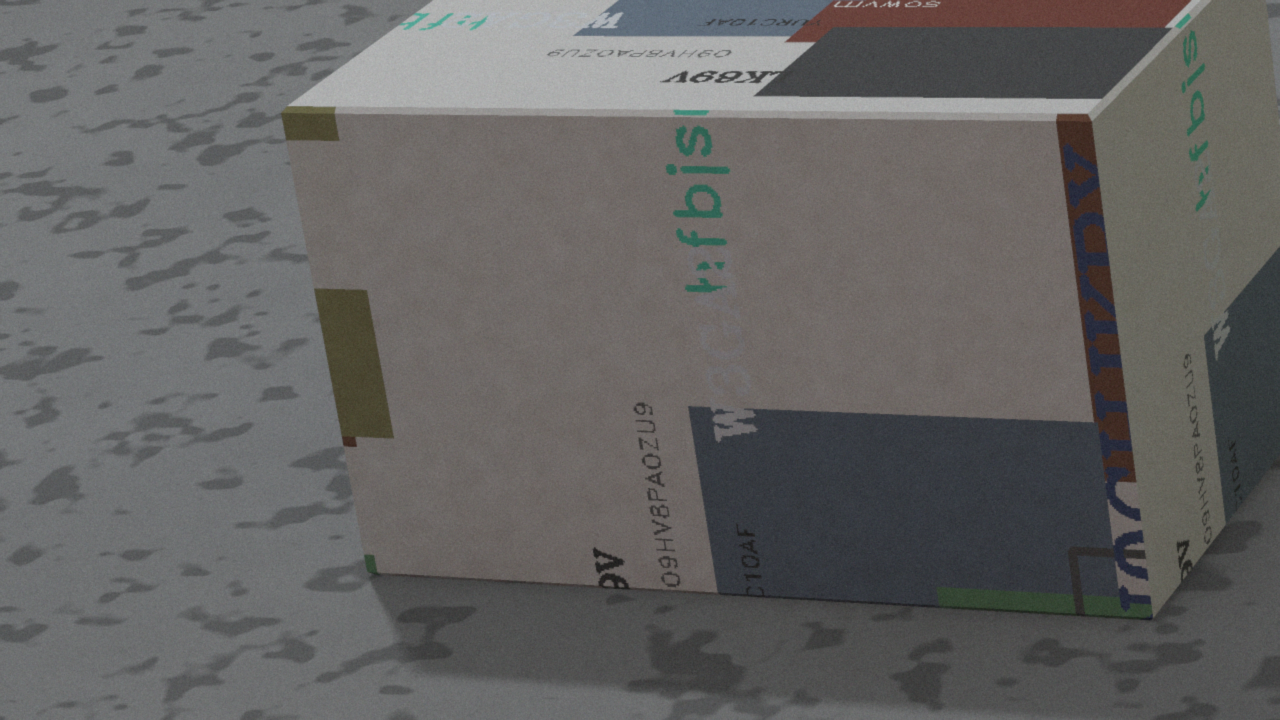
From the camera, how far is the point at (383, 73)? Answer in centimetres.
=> Approximately 71.9 centimeters
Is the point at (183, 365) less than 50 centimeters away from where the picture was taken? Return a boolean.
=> False
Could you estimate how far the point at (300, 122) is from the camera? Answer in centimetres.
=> Approximately 71.0 centimeters
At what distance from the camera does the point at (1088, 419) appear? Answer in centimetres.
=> Approximately 67.3 centimeters
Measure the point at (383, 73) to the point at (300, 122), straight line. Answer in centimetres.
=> Approximately 1.6 centimeters
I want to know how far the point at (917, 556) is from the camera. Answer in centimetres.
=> Approximately 69.4 centimeters
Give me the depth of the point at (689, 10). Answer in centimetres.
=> Approximately 72.5 centimeters
